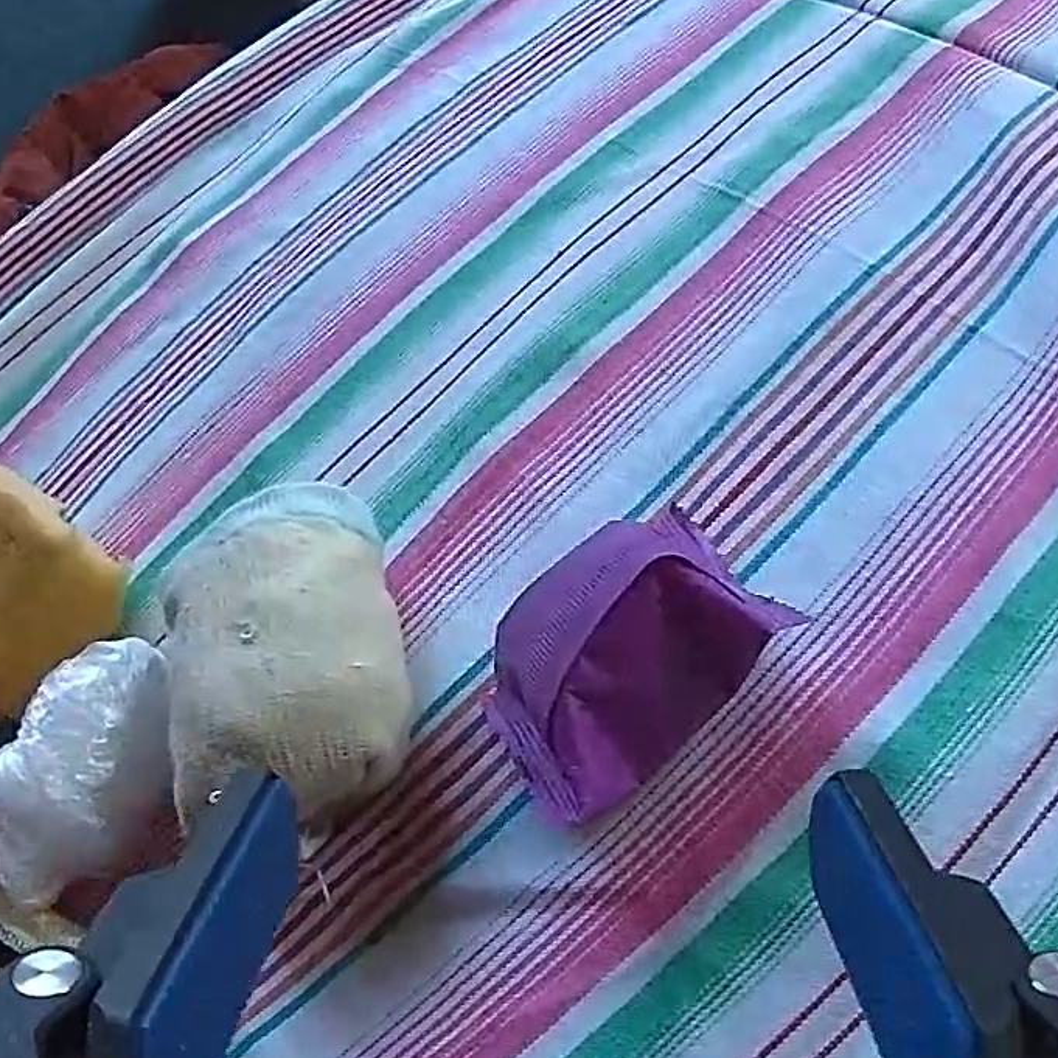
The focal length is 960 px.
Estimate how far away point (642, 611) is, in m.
0.163
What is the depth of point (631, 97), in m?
0.297
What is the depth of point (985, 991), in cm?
7.2
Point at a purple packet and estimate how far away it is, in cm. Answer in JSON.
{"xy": [636, 634], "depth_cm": 16.3}
